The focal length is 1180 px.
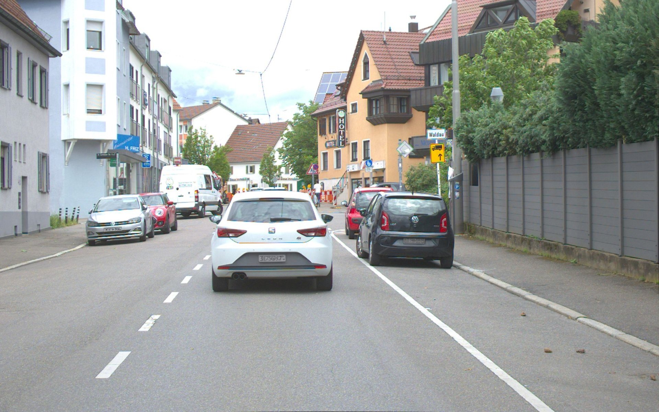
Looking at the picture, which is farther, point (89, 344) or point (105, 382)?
point (89, 344)

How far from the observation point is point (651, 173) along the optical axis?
18315mm

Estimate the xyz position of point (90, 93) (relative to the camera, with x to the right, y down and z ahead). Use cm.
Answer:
(-1143, -520, 5663)

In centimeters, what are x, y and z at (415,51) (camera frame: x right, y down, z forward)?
(587, -998, 7846)

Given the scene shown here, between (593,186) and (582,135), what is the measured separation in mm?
1034

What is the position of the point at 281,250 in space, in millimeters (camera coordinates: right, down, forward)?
(-612, 650, 15775)

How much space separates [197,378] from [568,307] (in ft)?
23.7

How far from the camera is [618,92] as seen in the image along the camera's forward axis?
18.4 m

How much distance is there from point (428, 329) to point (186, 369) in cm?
362

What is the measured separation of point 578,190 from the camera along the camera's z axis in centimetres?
2240

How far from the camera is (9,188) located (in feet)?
118

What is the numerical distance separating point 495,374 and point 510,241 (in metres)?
19.0

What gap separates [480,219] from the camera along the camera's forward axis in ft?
109

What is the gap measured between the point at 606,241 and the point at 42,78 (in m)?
25.6

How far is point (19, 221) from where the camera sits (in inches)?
1464

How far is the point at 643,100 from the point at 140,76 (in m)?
54.9

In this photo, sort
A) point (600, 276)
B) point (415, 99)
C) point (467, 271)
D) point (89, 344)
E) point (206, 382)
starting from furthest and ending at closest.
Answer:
point (415, 99), point (467, 271), point (600, 276), point (89, 344), point (206, 382)

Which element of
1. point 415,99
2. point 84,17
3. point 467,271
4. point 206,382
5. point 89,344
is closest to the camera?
point 206,382

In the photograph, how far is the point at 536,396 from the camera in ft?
28.9

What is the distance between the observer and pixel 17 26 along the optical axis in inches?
1464

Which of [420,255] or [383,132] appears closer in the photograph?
[420,255]

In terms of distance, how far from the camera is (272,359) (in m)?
10.4

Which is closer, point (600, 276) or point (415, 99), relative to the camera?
point (600, 276)
